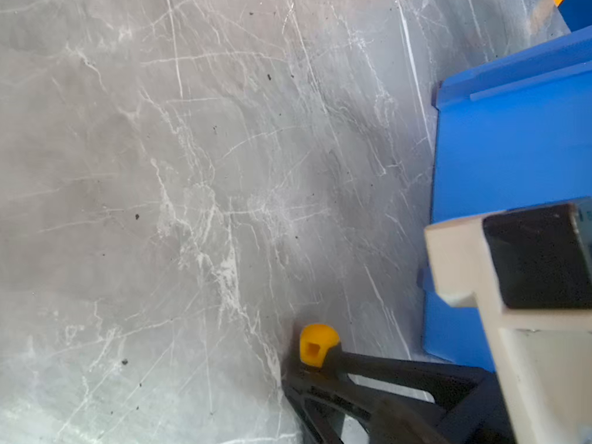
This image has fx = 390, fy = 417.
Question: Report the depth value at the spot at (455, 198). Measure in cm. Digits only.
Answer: 33.8

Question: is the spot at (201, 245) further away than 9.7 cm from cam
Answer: yes

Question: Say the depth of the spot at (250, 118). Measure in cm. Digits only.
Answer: 22.5

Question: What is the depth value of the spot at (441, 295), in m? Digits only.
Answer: 0.169

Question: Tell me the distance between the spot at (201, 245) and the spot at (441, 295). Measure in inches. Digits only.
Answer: 4.1

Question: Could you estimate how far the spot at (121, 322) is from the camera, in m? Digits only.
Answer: 0.168

